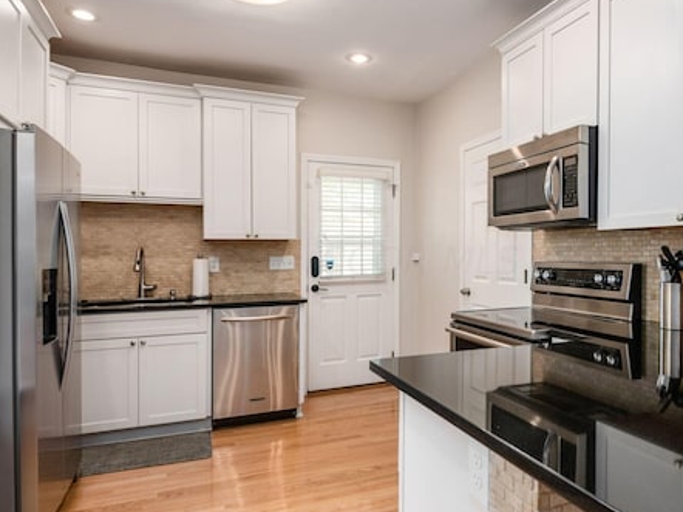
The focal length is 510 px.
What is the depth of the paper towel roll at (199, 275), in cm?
393.2
